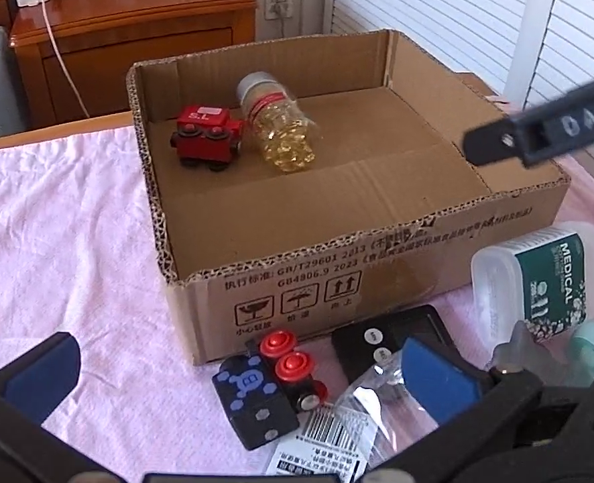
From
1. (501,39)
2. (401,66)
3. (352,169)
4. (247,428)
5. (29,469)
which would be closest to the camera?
(29,469)

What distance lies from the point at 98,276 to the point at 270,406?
0.159 metres

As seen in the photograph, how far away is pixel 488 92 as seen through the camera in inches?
20.95

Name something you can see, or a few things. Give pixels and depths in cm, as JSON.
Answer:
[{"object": "nightstand", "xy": [140, 31], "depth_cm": 84.3}, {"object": "crinkly packet", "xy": [348, 433], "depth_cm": 24.2}, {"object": "white tub", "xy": [542, 279], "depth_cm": 26.5}, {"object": "box", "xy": [381, 265], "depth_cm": 26.4}, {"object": "pink cloth", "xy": [33, 252], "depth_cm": 32.5}, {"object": "remote", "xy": [381, 339], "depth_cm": 28.6}]

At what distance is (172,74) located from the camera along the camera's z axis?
0.401 m

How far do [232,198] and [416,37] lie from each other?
0.825 metres

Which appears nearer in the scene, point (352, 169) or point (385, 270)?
point (385, 270)

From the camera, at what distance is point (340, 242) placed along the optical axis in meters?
0.239

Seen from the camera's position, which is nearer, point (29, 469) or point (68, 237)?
point (29, 469)

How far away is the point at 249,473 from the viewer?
235 mm

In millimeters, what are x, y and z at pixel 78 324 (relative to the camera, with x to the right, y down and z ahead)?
(-133, 52, 283)

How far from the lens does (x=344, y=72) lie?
1.517 feet

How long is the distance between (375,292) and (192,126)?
18.6 centimetres

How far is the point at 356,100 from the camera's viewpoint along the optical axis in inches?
18.32

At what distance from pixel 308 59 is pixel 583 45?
1.394 feet

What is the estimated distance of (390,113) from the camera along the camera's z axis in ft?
1.474

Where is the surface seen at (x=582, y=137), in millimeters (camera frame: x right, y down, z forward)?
(102, -35, 154)

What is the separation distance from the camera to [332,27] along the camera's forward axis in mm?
1358
